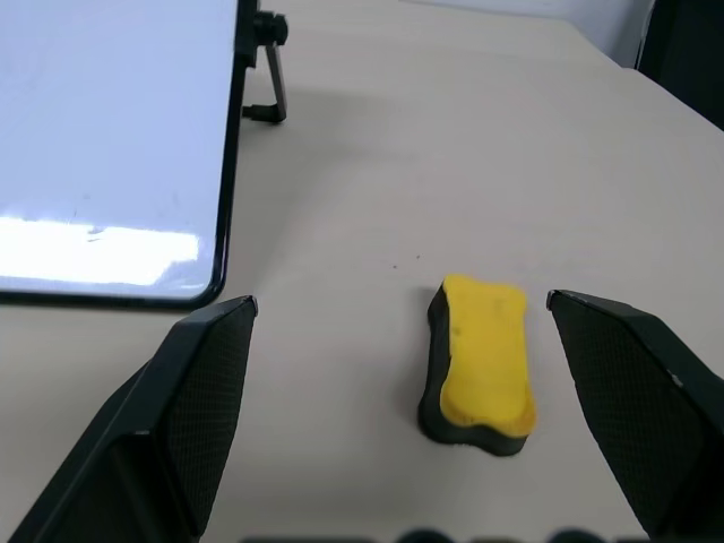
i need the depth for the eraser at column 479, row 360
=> 16.2 cm.
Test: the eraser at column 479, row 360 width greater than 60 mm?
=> No.
